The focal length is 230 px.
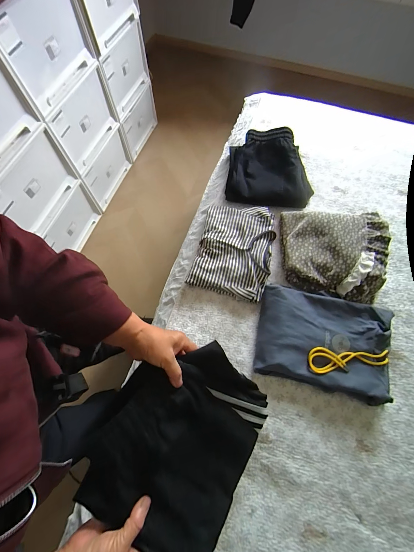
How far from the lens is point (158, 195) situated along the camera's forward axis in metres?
1.493

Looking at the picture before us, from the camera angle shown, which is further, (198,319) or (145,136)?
(145,136)

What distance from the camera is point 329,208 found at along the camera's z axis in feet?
2.552

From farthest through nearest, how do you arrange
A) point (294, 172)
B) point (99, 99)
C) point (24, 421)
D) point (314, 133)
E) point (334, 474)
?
point (99, 99), point (314, 133), point (294, 172), point (334, 474), point (24, 421)

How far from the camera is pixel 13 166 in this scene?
0.840 m

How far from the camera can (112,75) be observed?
46.31 inches

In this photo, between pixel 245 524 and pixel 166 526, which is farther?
pixel 245 524

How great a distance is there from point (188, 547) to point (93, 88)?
1579 mm

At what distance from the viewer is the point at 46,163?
965 millimetres

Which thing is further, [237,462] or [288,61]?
[288,61]

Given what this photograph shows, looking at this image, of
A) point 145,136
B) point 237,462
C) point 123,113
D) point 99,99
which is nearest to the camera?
point 237,462

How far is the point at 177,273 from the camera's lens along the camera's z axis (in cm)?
70.0

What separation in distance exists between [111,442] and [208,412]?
151 mm

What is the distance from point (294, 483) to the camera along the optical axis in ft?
1.631

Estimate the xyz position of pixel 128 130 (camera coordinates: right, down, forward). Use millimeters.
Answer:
(-495, -915, 1445)

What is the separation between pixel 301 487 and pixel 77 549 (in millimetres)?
434

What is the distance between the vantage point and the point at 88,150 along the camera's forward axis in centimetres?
117.3

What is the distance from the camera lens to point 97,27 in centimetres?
99.6

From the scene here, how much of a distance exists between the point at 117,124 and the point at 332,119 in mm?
1125

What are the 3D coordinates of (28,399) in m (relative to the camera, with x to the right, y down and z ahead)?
(-0.169, 0.117, 0.217)

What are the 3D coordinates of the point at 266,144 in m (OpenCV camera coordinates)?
(0.208, -0.463, 0.805)

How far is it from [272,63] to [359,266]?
2.459m

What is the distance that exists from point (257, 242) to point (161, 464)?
550mm
